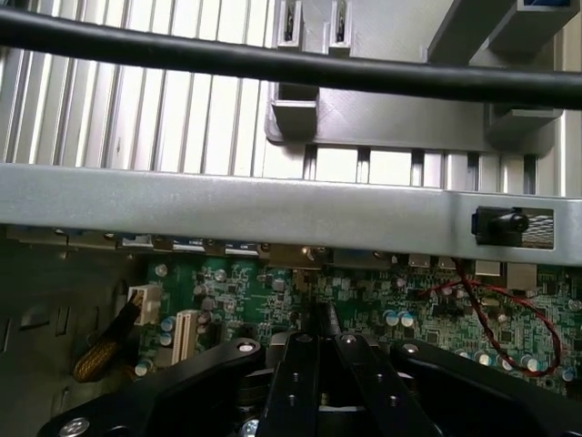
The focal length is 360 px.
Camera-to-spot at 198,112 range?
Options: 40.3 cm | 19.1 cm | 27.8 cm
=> 27.8 cm
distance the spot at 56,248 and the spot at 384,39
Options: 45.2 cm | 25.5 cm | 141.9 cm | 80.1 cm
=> 25.5 cm
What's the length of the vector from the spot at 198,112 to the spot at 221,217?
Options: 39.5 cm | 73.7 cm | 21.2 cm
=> 21.2 cm
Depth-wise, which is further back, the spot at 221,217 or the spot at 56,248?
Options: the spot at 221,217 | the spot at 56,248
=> the spot at 56,248
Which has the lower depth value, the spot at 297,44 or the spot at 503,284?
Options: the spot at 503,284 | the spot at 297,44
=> the spot at 503,284
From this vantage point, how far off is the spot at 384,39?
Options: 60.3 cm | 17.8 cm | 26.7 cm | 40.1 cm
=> 26.7 cm
